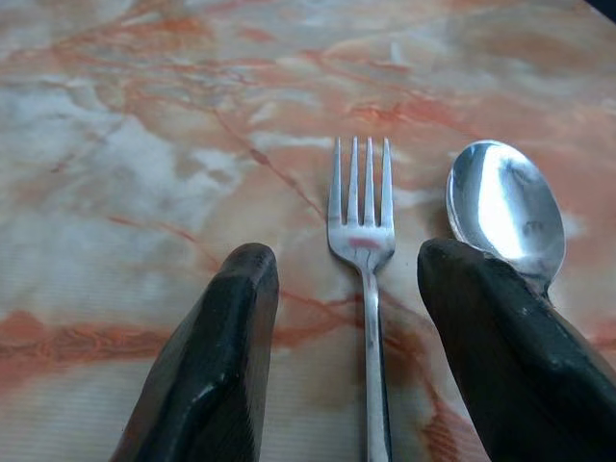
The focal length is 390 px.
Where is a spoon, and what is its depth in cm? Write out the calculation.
Pixel: (505, 206)
Edges: (450, 170), (565, 245)
Span in pixels = √((565 - 450)² + (245 - 170)²) = 137 px
Real span ≈ 4.4 cm
Depth = focal length · real span / span in pixels = 390 · 4.4 / 137 = 12.5 cm
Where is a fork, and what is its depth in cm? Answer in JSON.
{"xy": [365, 226], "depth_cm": 14.0}
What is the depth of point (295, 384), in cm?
10.4
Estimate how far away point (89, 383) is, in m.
0.104
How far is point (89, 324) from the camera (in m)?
0.116
